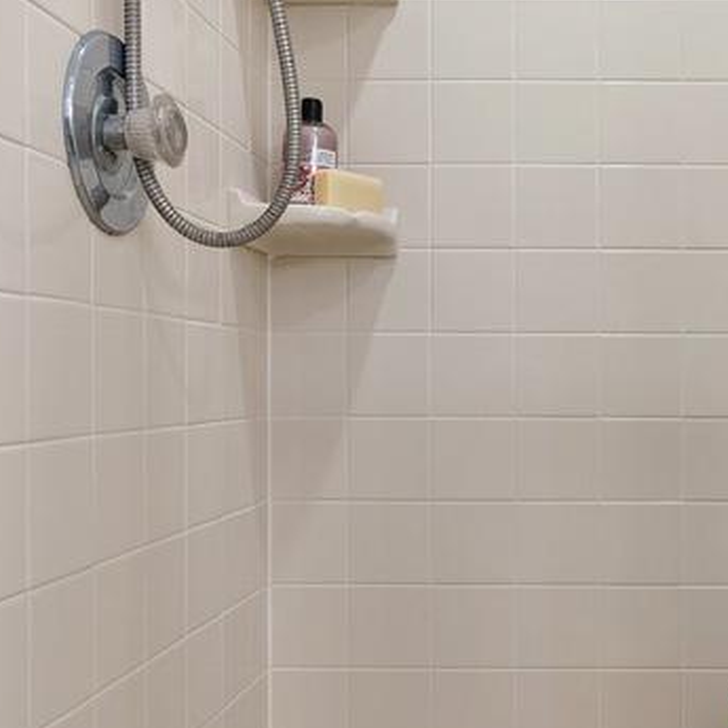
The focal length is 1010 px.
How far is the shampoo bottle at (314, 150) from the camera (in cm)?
127.0
